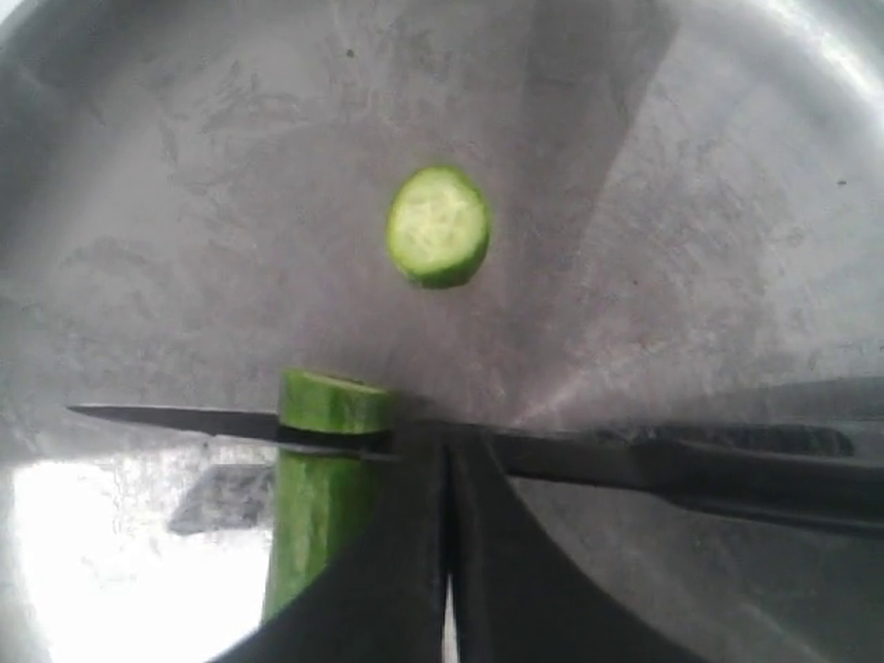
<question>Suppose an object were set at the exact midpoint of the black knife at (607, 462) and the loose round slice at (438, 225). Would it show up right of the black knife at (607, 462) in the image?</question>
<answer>no</answer>
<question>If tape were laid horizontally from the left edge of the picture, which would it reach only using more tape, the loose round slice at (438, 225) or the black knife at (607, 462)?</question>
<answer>the black knife</answer>
